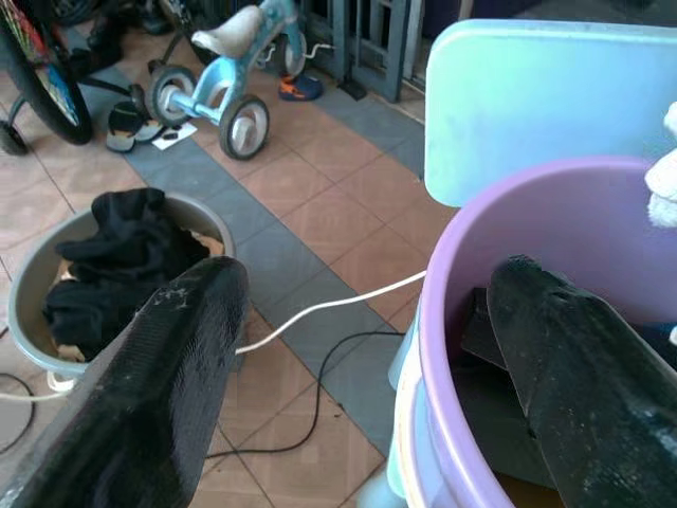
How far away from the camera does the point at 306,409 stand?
31.58 inches

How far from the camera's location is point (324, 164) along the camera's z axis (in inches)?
44.48

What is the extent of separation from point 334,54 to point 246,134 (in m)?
0.409

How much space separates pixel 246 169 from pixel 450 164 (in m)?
0.787

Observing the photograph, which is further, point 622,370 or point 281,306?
point 281,306

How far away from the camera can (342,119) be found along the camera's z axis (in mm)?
1229

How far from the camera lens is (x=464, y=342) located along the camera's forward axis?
332 mm

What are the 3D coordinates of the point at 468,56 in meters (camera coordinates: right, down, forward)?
(0.107, -0.168, 0.362)

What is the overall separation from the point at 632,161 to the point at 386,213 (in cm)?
71.3

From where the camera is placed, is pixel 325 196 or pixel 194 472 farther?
pixel 325 196

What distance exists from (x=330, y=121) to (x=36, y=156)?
0.819 m

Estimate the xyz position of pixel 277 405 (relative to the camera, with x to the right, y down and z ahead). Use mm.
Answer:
(-121, 286, 807)

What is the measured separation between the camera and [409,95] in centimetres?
127.8

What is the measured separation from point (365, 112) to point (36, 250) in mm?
896

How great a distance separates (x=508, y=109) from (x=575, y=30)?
0.250ft

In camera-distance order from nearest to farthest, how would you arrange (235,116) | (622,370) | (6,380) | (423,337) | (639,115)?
(622,370), (423,337), (639,115), (6,380), (235,116)

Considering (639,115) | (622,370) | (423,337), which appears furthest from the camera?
(639,115)

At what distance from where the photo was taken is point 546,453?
0.077 meters

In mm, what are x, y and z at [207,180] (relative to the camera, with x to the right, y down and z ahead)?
(-347, -190, 1110)

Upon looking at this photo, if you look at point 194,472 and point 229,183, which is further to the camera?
point 229,183

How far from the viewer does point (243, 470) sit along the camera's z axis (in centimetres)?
74.5

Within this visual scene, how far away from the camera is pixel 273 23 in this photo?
116.7 cm

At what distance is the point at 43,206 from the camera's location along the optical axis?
1067mm
